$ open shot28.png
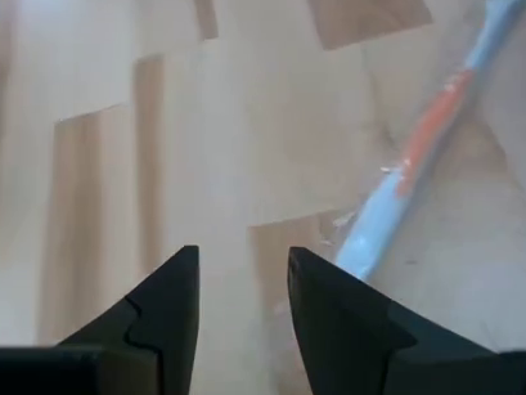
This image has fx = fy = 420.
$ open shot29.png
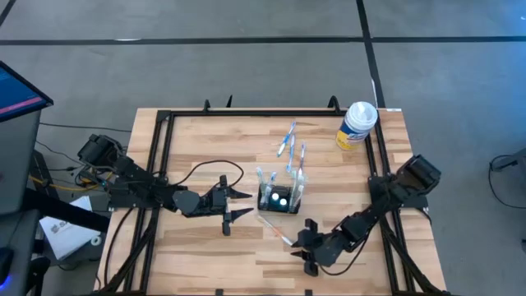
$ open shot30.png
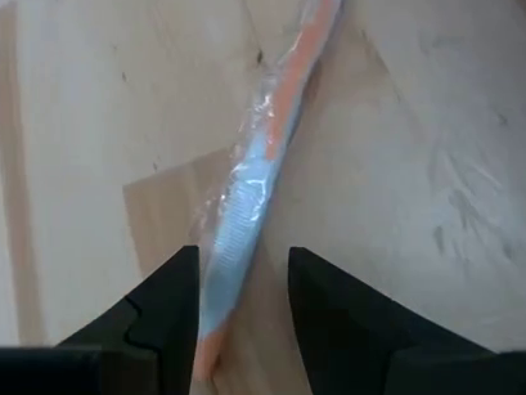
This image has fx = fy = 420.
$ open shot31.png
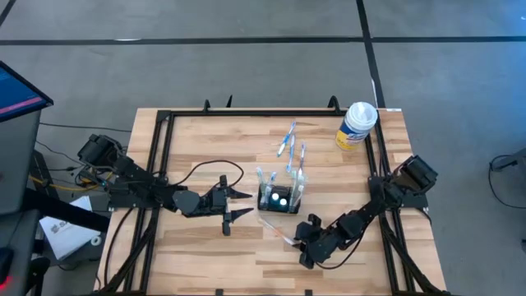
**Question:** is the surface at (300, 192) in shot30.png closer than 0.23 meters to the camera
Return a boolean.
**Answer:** true

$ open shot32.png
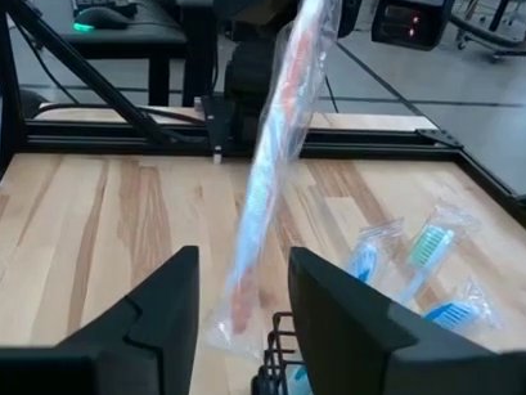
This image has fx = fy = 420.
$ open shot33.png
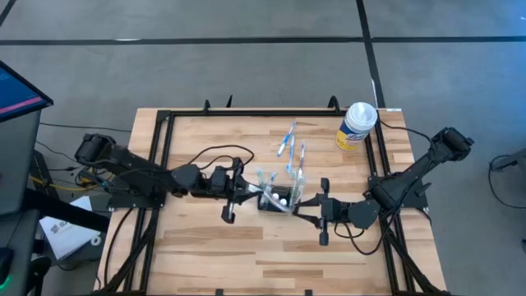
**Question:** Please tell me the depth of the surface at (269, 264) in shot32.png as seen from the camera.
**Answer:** 0.489 meters

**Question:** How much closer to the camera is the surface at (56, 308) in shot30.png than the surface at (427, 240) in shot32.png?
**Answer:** 0.155 meters

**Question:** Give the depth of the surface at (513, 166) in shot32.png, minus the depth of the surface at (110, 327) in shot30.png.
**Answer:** 2.759 meters

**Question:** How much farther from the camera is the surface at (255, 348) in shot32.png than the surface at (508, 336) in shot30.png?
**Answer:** 0.289 meters

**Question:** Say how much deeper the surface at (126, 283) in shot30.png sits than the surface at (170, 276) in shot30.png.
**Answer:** 0.038 meters

